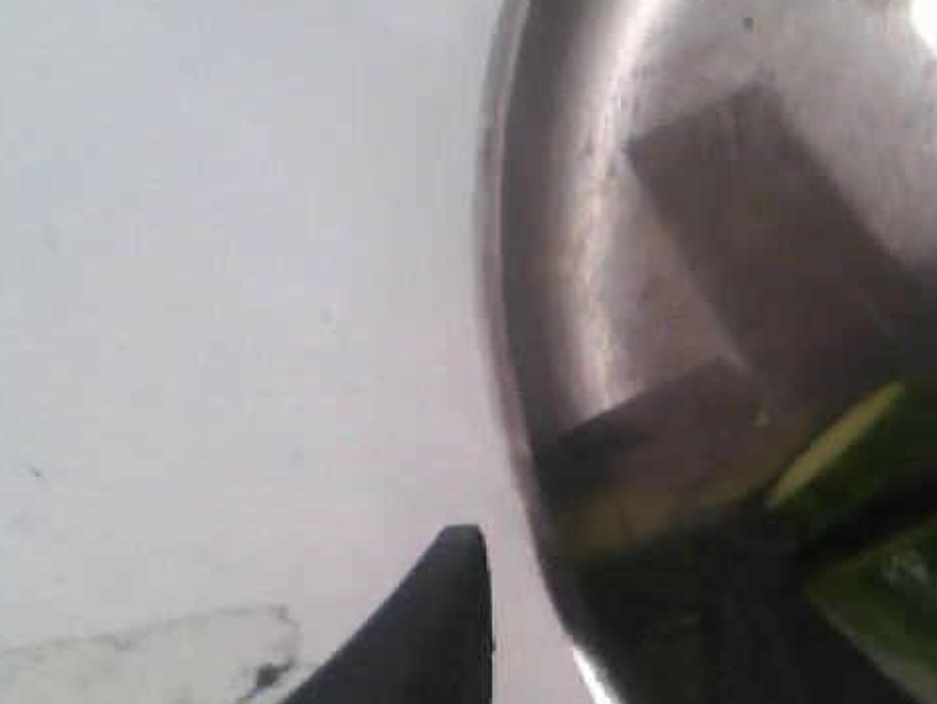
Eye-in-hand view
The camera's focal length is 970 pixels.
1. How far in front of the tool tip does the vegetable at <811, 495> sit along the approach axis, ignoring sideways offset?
About 1.8 centimetres.
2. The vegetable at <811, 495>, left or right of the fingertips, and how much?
Just about 2.9 centimetres to the right.
